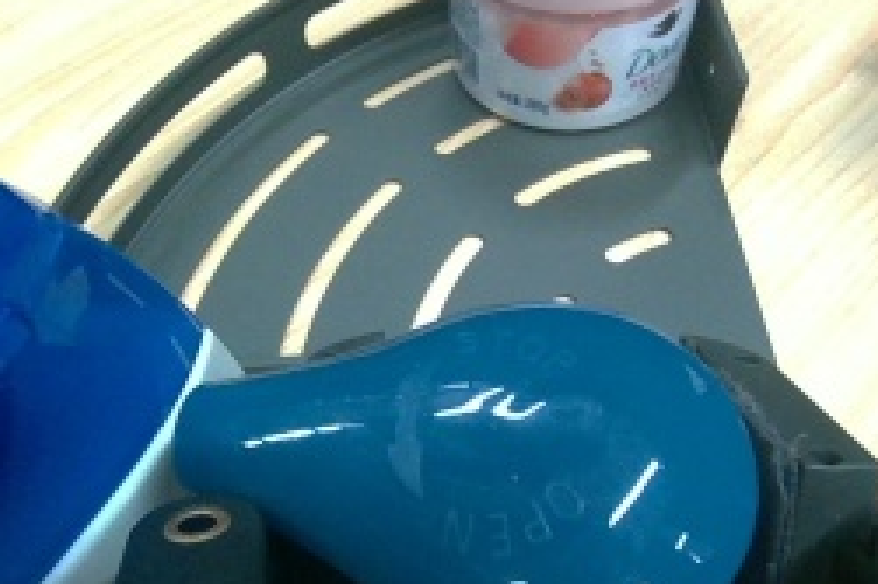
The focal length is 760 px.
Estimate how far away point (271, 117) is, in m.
0.300
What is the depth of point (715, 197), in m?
0.271
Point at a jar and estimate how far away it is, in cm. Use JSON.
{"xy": [571, 22], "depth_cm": 25.0}
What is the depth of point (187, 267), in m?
0.263
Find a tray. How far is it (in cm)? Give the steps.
Location: (355, 211)
Opposite edges: (84, 165), (721, 152)
Span in pixels = √((721 − 84)² + (165 − 152)²) = 637 px
Actual span ≈ 21.9 cm
Distance = focal length × actual span / span in pixels = 760 × 21.9 / 637 = 26.1 cm
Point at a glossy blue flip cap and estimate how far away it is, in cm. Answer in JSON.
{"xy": [505, 463], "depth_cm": 7.4}
